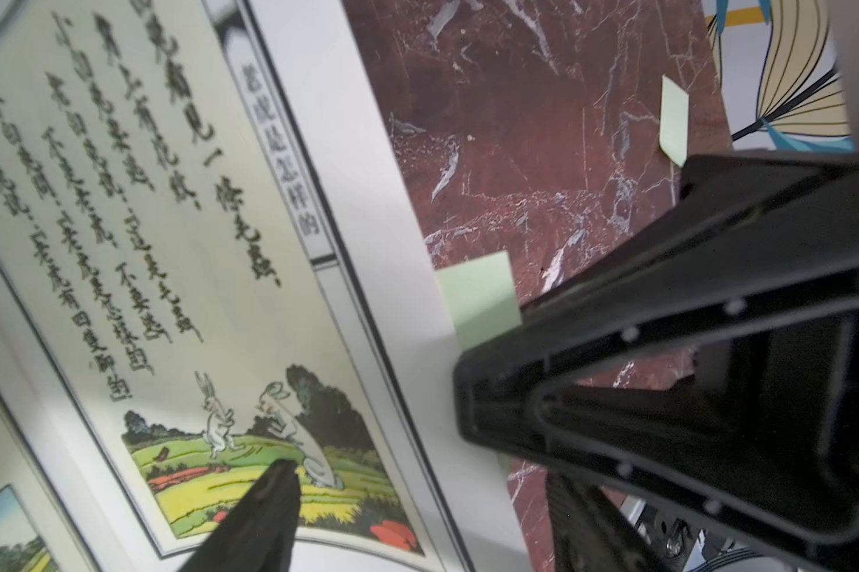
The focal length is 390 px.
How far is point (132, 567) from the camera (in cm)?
13.7
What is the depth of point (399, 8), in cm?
21.5
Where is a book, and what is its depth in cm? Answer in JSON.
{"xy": [130, 160], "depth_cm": 7.3}
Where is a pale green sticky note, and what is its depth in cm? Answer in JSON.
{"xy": [676, 100], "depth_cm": 38.4}
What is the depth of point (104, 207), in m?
0.079
